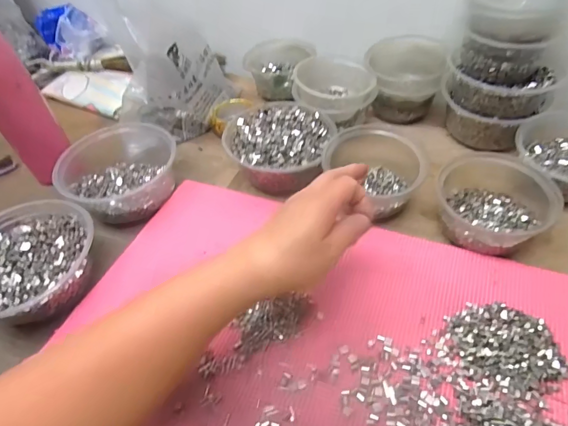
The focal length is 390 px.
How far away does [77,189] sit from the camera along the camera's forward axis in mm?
471

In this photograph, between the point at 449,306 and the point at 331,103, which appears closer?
the point at 449,306

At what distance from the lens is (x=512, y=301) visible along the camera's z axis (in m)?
0.359

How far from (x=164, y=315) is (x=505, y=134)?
44.0 centimetres

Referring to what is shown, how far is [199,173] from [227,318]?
28.9cm

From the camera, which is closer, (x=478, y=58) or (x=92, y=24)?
(x=478, y=58)

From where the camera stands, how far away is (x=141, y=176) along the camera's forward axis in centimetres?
49.8

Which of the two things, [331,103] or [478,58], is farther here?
[331,103]

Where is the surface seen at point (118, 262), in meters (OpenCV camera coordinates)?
(-0.177, 0.053, 0.425)

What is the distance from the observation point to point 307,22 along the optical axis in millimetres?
791

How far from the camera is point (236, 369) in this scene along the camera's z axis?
1.096ft

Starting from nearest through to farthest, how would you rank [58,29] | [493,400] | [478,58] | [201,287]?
1. [201,287]
2. [493,400]
3. [478,58]
4. [58,29]

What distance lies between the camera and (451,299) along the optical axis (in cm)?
36.4

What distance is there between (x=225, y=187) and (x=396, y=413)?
12.97 inches

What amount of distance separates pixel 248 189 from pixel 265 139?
7.7 centimetres

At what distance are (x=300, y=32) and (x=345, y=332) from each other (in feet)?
2.126

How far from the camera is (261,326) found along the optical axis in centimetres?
35.6

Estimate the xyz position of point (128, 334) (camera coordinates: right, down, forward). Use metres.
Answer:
(-0.095, 0.075, 0.244)

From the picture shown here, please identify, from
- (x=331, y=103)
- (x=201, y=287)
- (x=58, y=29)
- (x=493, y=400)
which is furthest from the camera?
(x=58, y=29)

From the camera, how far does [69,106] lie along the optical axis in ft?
2.181

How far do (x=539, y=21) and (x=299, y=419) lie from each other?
0.487 meters

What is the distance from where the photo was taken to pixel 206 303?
0.265 m

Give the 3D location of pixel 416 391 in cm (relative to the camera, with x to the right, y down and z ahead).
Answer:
(10.6, 14.2, 31.0)
